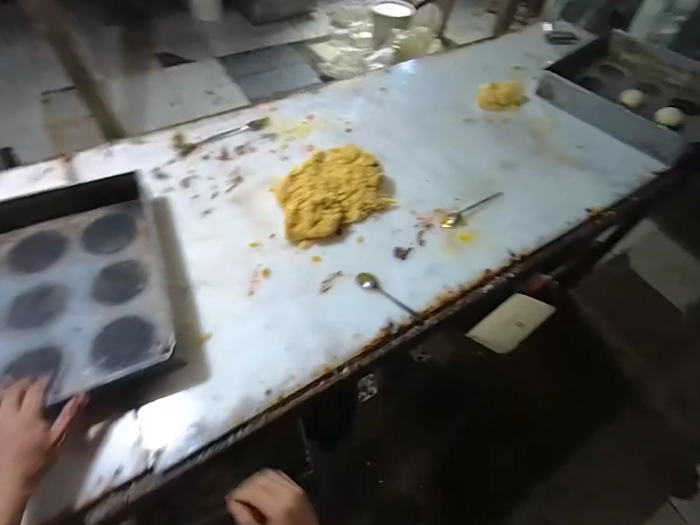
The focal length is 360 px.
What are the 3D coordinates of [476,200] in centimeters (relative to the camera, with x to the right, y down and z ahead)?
(27.8, -13.7, 79.2)

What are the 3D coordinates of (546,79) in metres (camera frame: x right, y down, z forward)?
(0.582, -0.541, 1.069)

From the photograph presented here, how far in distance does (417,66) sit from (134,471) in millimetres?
1194

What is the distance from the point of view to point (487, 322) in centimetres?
102.5

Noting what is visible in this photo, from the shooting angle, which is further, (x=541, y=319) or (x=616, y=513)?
(x=616, y=513)

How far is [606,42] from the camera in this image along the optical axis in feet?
3.87

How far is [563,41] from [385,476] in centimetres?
167.5

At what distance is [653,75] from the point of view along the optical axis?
4.435ft

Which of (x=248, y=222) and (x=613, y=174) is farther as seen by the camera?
(x=613, y=174)

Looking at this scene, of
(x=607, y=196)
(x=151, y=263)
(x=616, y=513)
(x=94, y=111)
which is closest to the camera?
(x=151, y=263)

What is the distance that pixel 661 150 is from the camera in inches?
34.22

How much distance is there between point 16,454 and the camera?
405mm

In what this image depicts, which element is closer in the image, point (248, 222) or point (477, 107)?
point (248, 222)

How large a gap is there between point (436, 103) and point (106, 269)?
0.93m

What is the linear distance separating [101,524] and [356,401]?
774 mm

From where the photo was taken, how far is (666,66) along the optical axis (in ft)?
4.35

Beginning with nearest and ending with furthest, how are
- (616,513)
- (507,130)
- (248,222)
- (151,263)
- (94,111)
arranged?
(151,263)
(248,222)
(507,130)
(616,513)
(94,111)

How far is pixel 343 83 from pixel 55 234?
0.83 metres

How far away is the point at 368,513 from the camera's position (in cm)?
120.6

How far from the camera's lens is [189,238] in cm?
68.7

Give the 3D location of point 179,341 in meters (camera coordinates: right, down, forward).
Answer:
(-0.262, 0.121, 0.558)

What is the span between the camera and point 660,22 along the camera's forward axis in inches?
76.39

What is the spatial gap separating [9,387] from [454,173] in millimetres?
867
